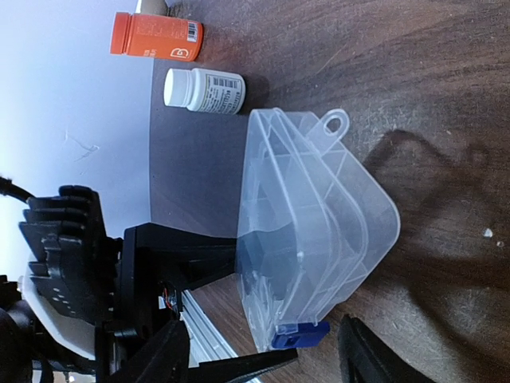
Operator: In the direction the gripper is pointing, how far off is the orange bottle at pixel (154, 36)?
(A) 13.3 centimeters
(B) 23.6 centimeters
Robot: (B) 23.6 centimeters
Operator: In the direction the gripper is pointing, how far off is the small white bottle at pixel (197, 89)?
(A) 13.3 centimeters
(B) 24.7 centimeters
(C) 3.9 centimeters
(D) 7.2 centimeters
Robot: (A) 13.3 centimeters
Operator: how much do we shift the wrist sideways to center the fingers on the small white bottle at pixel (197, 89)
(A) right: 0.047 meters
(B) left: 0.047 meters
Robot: (B) left: 0.047 meters
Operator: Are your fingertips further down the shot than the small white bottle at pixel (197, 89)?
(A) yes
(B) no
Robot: (A) yes
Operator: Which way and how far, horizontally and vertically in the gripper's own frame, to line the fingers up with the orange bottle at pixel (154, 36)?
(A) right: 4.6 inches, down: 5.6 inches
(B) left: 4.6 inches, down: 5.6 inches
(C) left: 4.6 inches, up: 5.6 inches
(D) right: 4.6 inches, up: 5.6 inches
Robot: (C) left: 4.6 inches, up: 5.6 inches
